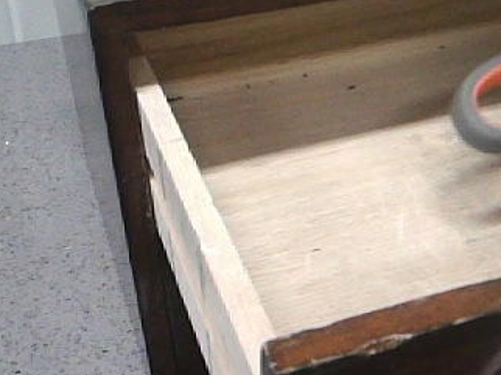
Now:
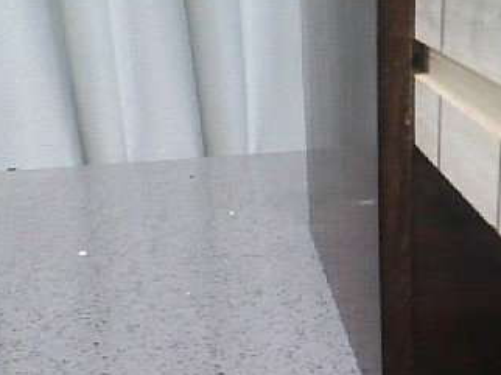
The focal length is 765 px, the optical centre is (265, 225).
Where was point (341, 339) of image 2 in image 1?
[122, 314]
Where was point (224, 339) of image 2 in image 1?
[17, 327]
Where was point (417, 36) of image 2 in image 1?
[147, 155]
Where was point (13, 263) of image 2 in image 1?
out of view
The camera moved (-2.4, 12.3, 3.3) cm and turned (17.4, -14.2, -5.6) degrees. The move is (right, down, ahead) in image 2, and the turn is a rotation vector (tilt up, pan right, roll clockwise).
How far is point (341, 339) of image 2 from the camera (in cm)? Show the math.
Same point in image 1: (122, 314)
Lens distortion: small
With the camera's turn undone = (122, 314) rotated by (-17.4, 14.2, 5.6) degrees = (290, 557)
Disparity in y = 557 - 339 = 218 px
Pixels from centre = 557 - 225 = 332 px
Depth = (focal length * move down - pixels from centre * move ahead) / disparity = (765 * 12.3 - 332 * 3.3) / 218 = (9409.5 - 1095.6) / 218 = 8313.9 / 218 = 38.1 cm
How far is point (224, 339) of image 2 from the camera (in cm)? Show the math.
Same point in image 1: (17, 327)
Lens distortion: small
With the camera's turn undone = (17, 327) rotated by (-17.4, 14.2, 5.6) degrees = (183, 553)
Disparity in y = 553 - 339 = 214 px
Pixels from centre = 553 - 225 = 328 px
Depth = (focal length * move down - pixels from centre * move ahead) / disparity = (765 * 12.3 - 328 * 3.3) / 214 = (9409.5 - 1082.4) / 214 = 8327.1 / 214 = 38.9 cm
